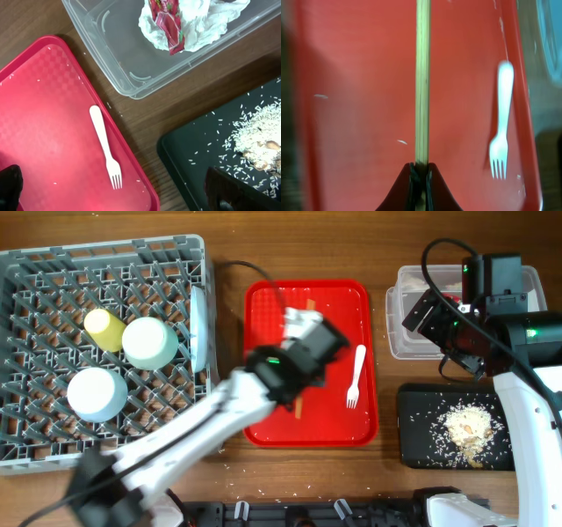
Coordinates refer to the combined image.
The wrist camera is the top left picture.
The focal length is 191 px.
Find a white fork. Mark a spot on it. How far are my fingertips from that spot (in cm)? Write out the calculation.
Where the fingertips would meet: at (112, 174), depth ≈ 9.5 cm
White fork: at (105, 143), depth ≈ 35.6 cm
Ahead = object depth − fingertip depth = 35.6 − 9.5 = 26.1 cm
Right of the fingertips ≈ -1.4 cm
Down from the fingertips ≈ 3.7 cm
Total distance = √(ahead² + right² + down²) = √(26.1² + (-1.4)² + 3.7²) = 26.4 cm
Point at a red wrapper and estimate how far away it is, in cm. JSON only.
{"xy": [165, 17], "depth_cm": 29.4}
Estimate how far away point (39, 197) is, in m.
0.404
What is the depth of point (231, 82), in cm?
31.4
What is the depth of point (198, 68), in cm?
32.5
